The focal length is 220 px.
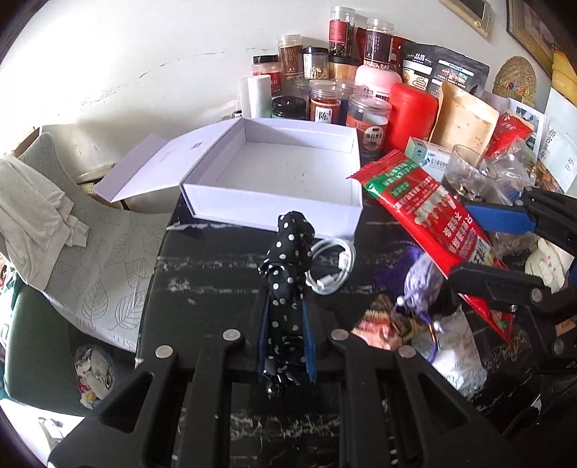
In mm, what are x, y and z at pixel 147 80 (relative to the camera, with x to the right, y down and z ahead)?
(-393, -435, 429)

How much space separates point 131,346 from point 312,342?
61.5 cm

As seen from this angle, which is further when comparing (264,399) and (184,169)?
(184,169)

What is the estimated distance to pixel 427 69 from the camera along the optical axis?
311 mm

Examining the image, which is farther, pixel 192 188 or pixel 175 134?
pixel 175 134

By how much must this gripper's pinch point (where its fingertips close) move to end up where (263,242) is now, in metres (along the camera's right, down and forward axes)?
(-0.026, -0.021, 0.147)

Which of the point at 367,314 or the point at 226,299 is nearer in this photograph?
the point at 367,314

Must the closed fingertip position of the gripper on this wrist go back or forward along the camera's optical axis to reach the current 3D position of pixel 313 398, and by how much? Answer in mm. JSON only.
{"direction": "forward", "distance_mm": 31}

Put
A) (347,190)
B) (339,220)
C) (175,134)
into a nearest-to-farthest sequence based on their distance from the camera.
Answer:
(339,220)
(347,190)
(175,134)

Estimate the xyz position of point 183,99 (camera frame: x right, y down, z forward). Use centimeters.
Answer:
(-28.8, -37.8, 50.0)

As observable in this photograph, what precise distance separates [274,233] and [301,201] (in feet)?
0.22

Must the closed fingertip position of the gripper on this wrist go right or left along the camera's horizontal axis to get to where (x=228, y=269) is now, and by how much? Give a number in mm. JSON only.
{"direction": "left", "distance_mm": 66}

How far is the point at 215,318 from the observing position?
0.21 meters

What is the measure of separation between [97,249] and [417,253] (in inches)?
34.78

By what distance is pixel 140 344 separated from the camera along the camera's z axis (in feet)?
0.61

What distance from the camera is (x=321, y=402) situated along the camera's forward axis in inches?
6.26

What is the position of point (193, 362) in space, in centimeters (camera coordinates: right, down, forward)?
(-3.3, 4.7, 6.5)

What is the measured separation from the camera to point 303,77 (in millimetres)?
437

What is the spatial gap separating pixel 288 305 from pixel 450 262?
0.09 m

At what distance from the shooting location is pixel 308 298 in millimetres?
107

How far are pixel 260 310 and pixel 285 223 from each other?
51mm

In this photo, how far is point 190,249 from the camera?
271 mm

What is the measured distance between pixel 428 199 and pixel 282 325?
4.14 inches

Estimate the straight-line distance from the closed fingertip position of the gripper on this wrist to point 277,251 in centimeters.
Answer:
2.7

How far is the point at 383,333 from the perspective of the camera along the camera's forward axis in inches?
6.04

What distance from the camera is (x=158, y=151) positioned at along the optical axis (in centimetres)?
44.0

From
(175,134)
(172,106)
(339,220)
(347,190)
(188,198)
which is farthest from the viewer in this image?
(175,134)
